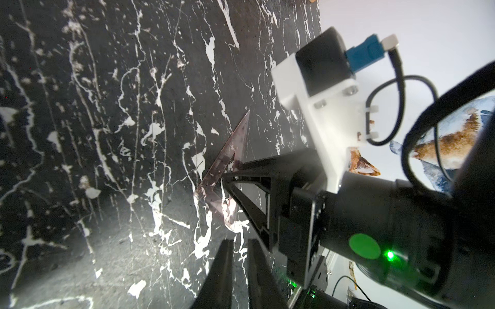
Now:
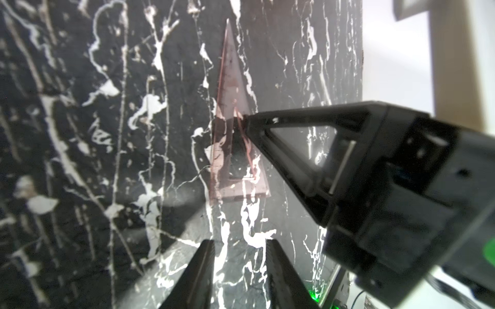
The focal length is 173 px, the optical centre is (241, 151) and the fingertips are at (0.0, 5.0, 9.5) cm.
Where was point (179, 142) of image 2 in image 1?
[173, 153]
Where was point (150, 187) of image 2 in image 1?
[154, 183]
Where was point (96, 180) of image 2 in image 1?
[122, 178]
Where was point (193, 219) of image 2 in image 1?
[185, 207]
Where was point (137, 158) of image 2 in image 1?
[146, 164]
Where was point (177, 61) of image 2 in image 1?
[171, 99]
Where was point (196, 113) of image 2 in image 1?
[184, 133]
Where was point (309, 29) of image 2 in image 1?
[272, 63]
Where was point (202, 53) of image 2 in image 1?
[187, 92]
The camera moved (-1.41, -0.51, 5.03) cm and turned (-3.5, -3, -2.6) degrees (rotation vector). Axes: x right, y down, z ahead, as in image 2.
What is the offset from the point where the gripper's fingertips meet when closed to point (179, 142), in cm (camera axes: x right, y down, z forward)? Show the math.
Same point in image 1: (173, 153)
Lens distortion: small
Without the rotation = (173, 153) rotated by (3.5, 3, 2.6) degrees = (183, 140)
Disparity in x = 183 - 179 = 4 px, too small to triangulate
Depth by eye ~ 10.1 cm
Right of the camera = (x - centre x) * depth / focal length = (179 - 241) * 10.1 / 173 = -3.6 cm
Down from the camera = (y - centre y) * depth / focal length = (142 - 151) * 10.1 / 173 = -0.5 cm
From the fingertips = (right, down, depth) - fingertips = (-3.6, -0.5, 10.1) - (0.0, 5.0, 9.5) = (-3.6, -5.5, 0.6) cm
Between the fingers? no
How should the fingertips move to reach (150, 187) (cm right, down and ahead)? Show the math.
Same point in image 1: (154, 183)
Lens distortion: small
Without the rotation = (154, 183) rotated by (3.5, 3, 2.6) degrees = (165, 168)
Disparity in y = 168 - 187 = -19 px
Pixels from centre = 168 - 151 = 17 px
Depth = (focal length * move down - pixels from centre * move ahead) / disparity = (173 * (-0.51) - 17 * 5.03) / (-19) = (-88.23 - 85.51) / (-19) = -173.74 / (-19) = 9.1 cm
Right of the camera = (x - centre x) * depth / focal length = (150 - 241) * 9.1 / 173 = -4.8 cm
Down from the camera = (y - centre y) * depth / focal length = (187 - 151) * 9.1 / 173 = 1.9 cm
From the fingertips = (right, down, depth) - fingertips = (-4.8, 1.9, 9.1) - (0.0, 5.0, 9.5) = (-4.8, -3.1, -0.4) cm
Between the fingers? no
